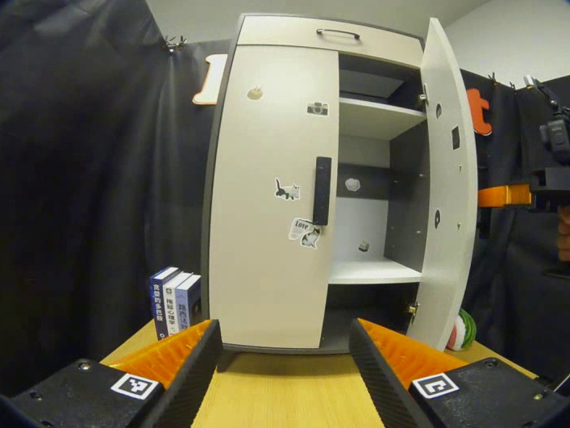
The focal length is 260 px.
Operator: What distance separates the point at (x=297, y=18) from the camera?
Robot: Somewhere near 50 centimetres.
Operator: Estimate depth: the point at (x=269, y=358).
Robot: Around 64 centimetres.
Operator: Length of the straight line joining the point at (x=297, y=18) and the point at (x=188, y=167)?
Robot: Approximately 72 centimetres.
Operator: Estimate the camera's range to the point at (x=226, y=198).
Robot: About 50 centimetres.
